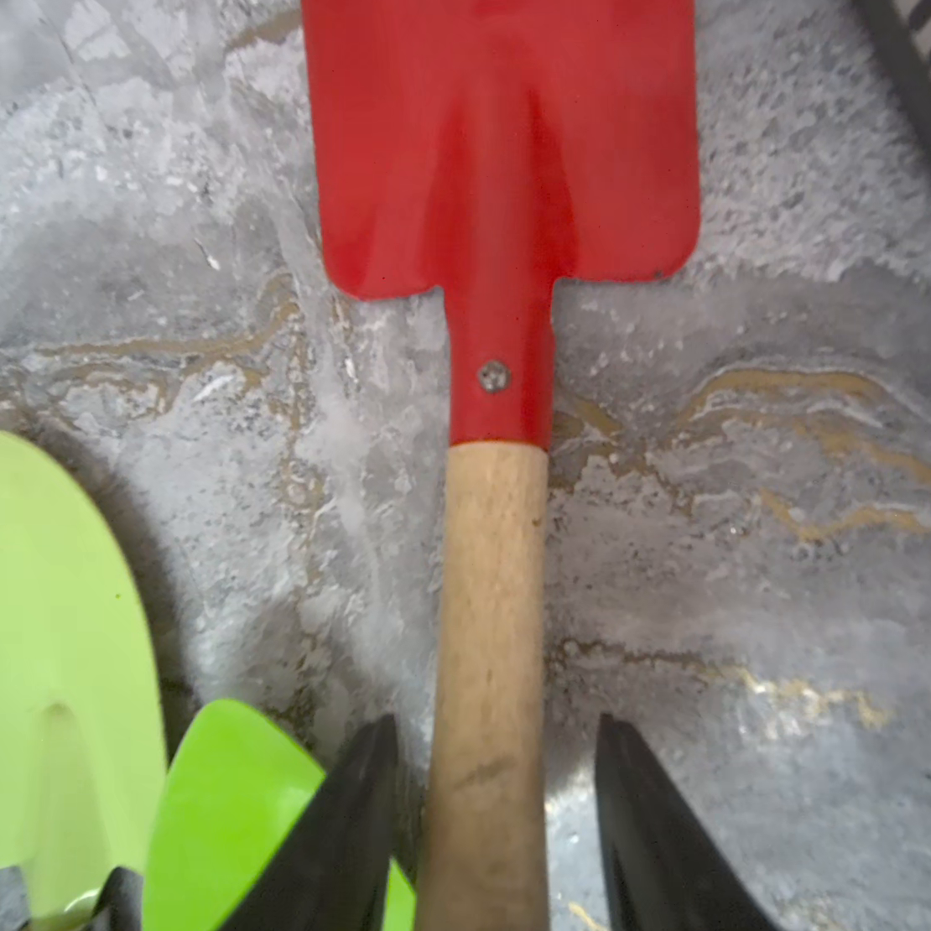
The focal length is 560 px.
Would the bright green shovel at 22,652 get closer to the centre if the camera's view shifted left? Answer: Yes.
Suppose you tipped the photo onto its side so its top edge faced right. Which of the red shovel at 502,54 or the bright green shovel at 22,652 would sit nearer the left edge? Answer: The bright green shovel.
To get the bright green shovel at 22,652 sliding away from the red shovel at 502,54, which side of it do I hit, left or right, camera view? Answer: Right.
